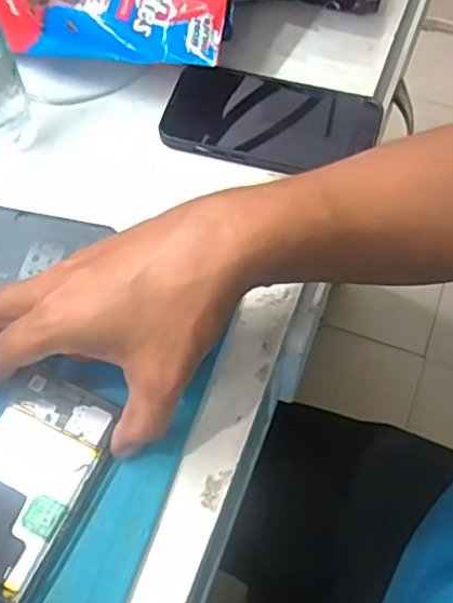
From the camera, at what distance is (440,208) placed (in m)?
0.32

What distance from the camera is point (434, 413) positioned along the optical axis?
1.17 meters

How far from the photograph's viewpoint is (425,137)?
0.35 metres

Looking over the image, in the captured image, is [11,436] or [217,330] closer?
[217,330]

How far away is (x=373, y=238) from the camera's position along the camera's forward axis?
33.0 centimetres

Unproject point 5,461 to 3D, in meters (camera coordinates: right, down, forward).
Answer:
(-0.120, 0.087, 0.349)

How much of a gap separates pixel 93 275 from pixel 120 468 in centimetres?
11.4

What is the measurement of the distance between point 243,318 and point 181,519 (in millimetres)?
124

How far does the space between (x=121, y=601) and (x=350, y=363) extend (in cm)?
87.9

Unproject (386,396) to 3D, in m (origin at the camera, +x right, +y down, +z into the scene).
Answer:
(0.287, 0.169, 1.171)

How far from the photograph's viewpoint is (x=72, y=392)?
36.5cm

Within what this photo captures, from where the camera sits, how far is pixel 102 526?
341 millimetres

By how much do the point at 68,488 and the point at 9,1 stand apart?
1.175 ft

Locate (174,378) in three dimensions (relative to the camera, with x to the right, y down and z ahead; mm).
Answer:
(-25, 37, 309)

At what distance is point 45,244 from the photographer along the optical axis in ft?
1.36

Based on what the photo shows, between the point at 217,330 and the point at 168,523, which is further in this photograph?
the point at 168,523

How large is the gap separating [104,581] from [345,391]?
882 mm

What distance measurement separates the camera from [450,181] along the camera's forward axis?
328 millimetres

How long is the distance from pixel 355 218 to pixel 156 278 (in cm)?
10.2

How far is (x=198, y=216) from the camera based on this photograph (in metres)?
0.31
